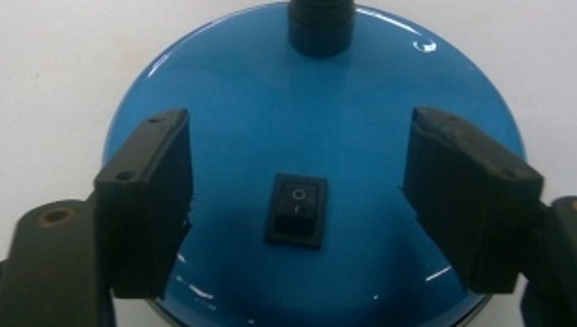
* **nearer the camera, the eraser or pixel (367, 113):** Eraser not found.
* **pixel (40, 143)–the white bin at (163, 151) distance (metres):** White bin not found.
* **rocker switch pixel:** (299, 207)
